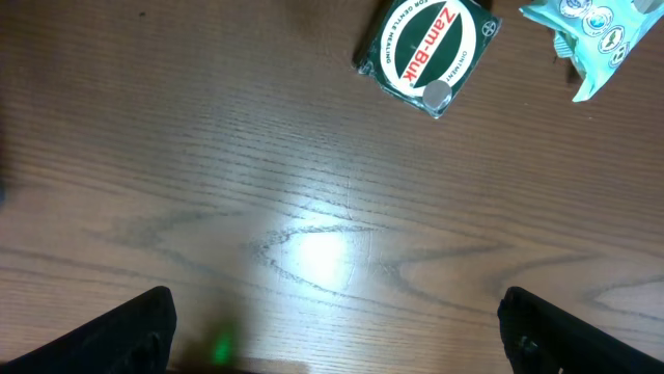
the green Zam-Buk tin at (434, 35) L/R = right
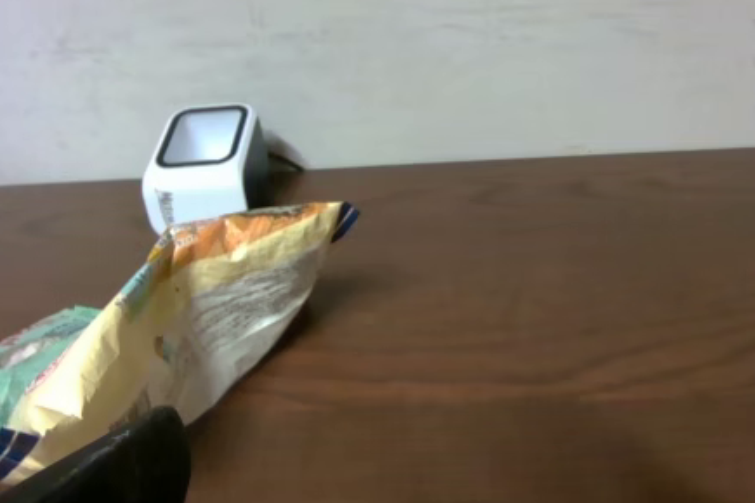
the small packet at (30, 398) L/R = left
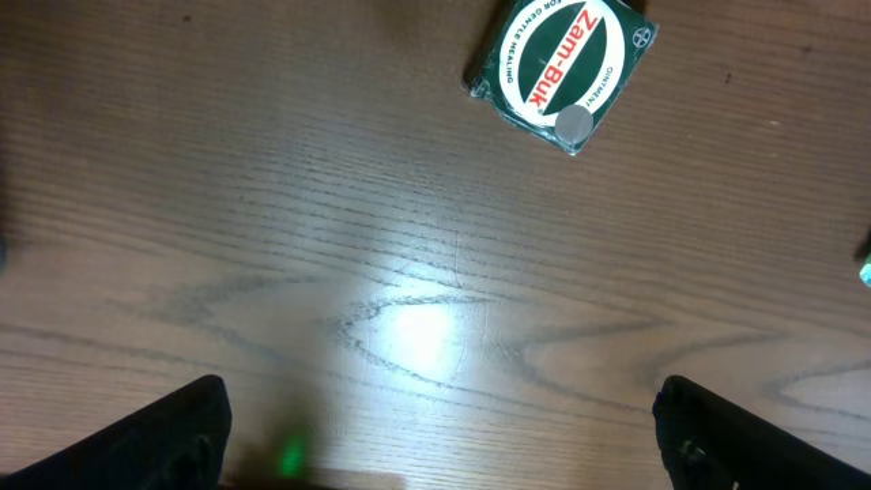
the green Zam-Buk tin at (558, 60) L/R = right
